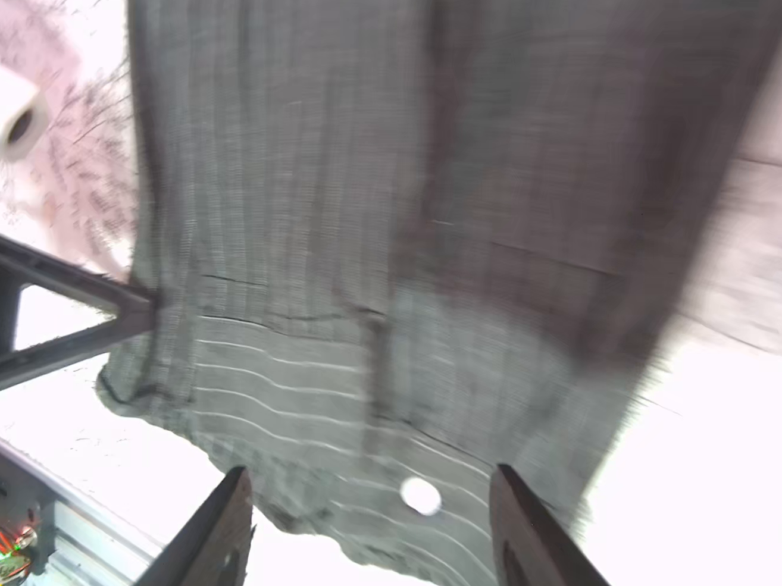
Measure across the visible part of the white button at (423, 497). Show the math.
Actual size ≈ 1.9 cm
Edges: (401, 483), (440, 509)
Size in the image = √((440 − 401)² + (509 − 483)²) = 47 px
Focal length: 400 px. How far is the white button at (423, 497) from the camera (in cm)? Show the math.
Depth = focal length × actual size / size in the image = 400 × 1.9 / 47 = 16.2 cm
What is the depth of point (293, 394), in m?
0.177
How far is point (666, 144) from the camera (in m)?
0.129
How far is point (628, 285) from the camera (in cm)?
14.0
